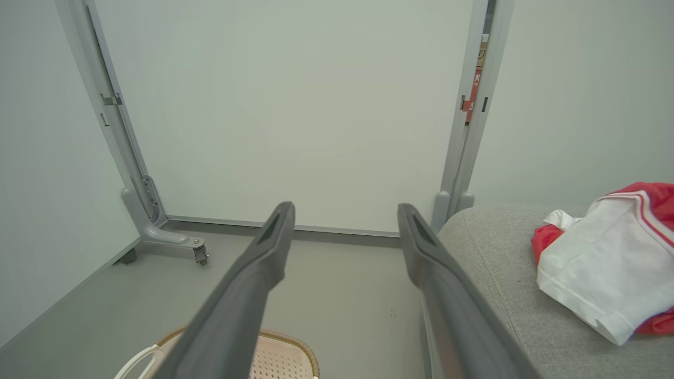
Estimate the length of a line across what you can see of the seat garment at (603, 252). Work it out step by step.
Actual size ≈ 13.2 cm
Edges: (603, 196), (603, 335)
Apparent size = 335 − 196 = 139 px
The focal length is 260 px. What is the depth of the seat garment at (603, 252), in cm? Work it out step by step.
Depth = focal length × actual size / apparent size = 260 × 13.2 / 139 = 24.7 cm
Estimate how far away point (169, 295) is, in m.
0.71
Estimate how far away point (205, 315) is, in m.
0.06
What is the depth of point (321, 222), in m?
0.85
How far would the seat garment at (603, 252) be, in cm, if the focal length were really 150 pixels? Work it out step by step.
Depth = focal length × actual size / apparent size = 150 × 13.2 / 139 = 14.2 cm
